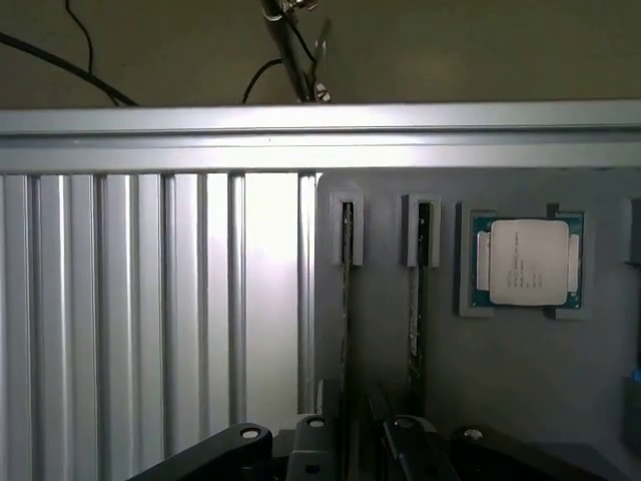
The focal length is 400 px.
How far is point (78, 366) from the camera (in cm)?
22.8
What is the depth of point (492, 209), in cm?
19.6
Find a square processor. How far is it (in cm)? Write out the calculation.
Location: (526, 263)
Endpoints: (473, 259), (579, 262)
Span in the image = √((579 - 473)² + (262 - 259)²) = 106 px
True span ≈ 5.1 cm
Distance = focal length × true span / span in the image = 400 × 5.1 / 106 = 19.2 cm
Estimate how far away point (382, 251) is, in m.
0.208
